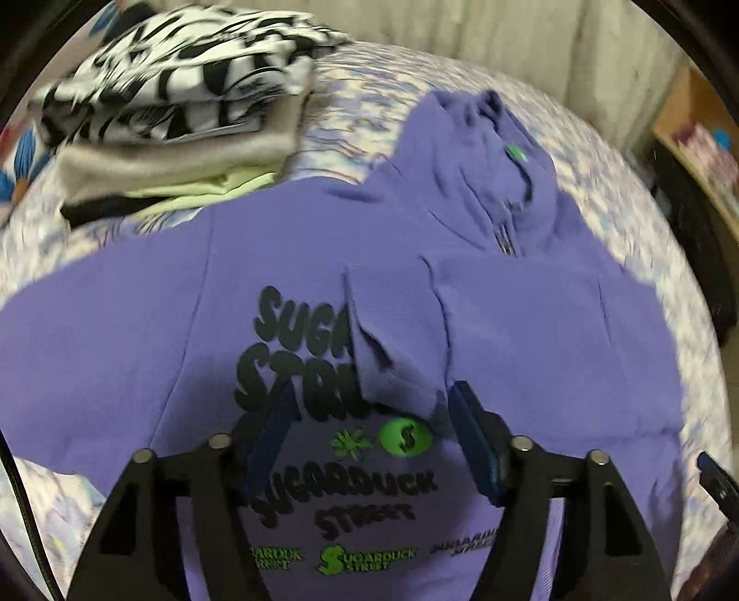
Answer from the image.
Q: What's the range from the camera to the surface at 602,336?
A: around 6.3 in
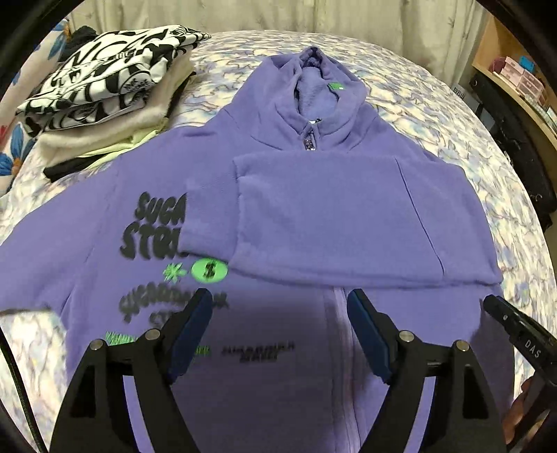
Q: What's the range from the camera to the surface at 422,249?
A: around 6.7 in
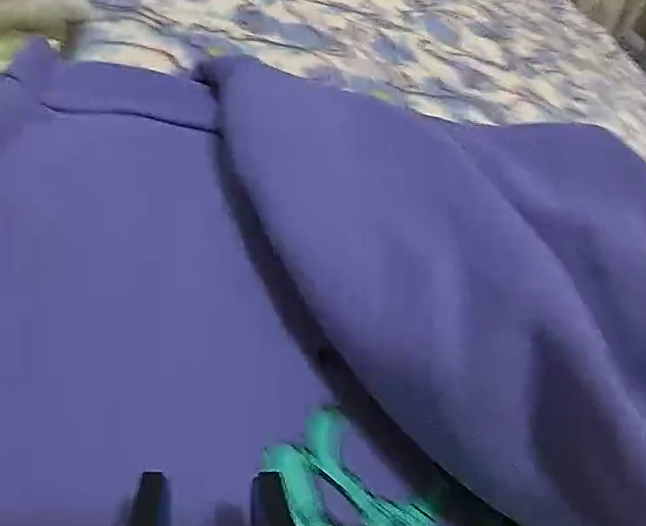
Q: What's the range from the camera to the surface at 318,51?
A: around 15.9 in
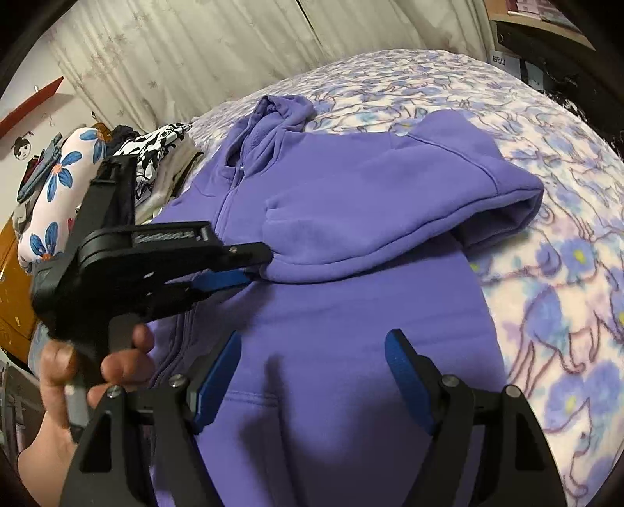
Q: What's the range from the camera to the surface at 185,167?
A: around 19.9 in
